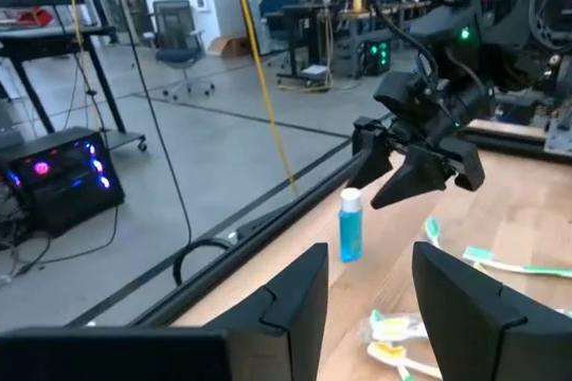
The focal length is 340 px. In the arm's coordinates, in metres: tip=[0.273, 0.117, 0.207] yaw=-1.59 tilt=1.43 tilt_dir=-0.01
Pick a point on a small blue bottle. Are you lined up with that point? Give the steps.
Small blue bottle: at (351, 195)
Going straight down, the gripper lands: below the picture
Gap right in the picture ≈ 0.001 m
Gap up in the picture ≈ 0.254 m
Picture right, in the arm's axes = (cos(yaw), sin(yaw)) = (cos(-1.59), sin(-1.59)) = (-0.019, -1.000)
Picture up, in the arm's axes = (-sin(yaw), cos(yaw)) = (1.000, -0.019)
Move = gap right × picture right + gap up × picture up = 0.001 × (-0.019, -1.000) + 0.254 × (1.000, -0.019) = (0.254, -0.006) m
Goal = tip + move = (0.273, 0.117) + (0.254, -0.006) = (0.527, 0.111) m
Length of the move = √(0.254² + (-0.006)²) = 0.254 m
Lined up (within 0.02 m)? 0.254 ≥ 0.02, so no
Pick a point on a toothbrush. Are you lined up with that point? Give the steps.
Toothbrush: at (476, 254)
Going straight down, the gripper lands: below the picture
Gap right in the picture ≈ 0.145 m
Gap up in the picture ≈ 0.236 m
Picture right, in the arm's axes = (cos(yaw), sin(yaw)) = (cos(-1.59), sin(-1.59)) = (-0.019, -1.000)
Picture up, in the arm's axes = (-sin(yaw), cos(yaw)) = (1.000, -0.019)
Move = gap right × picture right + gap up × picture up = 0.145 × (-0.019, -1.000) + 0.236 × (1.000, -0.019) = (0.233, -0.149) m
Goal = tip + move = (0.273, 0.117) + (0.233, -0.149) = (0.506, -0.032) m
Length of the move = √(0.233² + (-0.149)²) = 0.277 m
Lined up (within 0.02 m)? 0.277 ≥ 0.02, so no
